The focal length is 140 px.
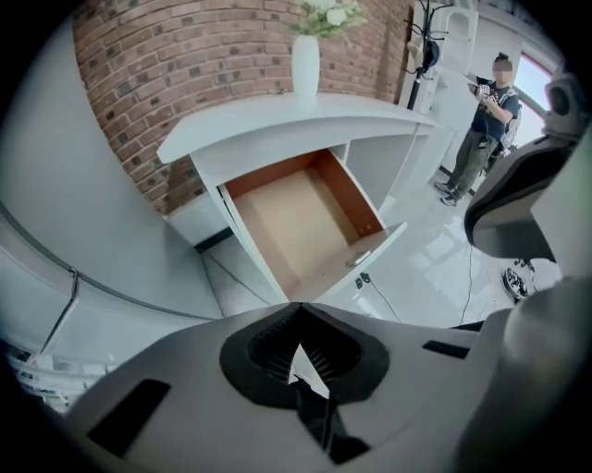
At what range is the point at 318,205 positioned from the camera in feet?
1.319

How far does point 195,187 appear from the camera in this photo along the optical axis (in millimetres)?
620

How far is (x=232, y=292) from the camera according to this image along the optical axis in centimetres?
72.4

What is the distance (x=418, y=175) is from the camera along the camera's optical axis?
3.787 ft

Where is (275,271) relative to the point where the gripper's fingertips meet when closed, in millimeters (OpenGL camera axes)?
(-63, -36, -224)

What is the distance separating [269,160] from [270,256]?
21.7 cm

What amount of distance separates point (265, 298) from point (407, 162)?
4.057 feet

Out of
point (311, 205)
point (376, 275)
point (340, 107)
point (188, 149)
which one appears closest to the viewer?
point (188, 149)

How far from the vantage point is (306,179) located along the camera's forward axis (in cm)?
41.0

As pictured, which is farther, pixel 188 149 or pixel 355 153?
pixel 355 153

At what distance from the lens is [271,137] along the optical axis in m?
0.191

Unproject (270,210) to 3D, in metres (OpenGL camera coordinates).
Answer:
(-0.072, 0.065, -0.366)

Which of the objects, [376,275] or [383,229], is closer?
[383,229]

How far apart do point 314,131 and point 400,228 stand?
0.835 ft

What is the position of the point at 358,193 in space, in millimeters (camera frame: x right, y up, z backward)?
(154, 105, -334)

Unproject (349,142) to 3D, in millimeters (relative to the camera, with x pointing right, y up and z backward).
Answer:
(125, 225, -295)

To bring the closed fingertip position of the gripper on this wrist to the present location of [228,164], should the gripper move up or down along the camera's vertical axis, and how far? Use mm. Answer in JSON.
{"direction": "up", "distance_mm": 159}

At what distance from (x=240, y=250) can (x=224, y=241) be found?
15.4 cm

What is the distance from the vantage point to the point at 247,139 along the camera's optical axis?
173 mm

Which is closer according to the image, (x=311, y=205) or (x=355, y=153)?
(x=311, y=205)

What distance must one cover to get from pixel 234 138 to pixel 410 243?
3.894 feet

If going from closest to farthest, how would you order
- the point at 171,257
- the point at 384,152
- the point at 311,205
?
the point at 311,205
the point at 171,257
the point at 384,152

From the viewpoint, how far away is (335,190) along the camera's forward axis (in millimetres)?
404

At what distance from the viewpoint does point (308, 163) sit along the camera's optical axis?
1.309ft

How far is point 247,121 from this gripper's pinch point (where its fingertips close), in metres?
0.183

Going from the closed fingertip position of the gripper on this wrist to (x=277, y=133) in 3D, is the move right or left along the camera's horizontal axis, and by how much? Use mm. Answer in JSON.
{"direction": "left", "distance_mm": 40}

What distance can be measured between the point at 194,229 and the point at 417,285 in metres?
1.436
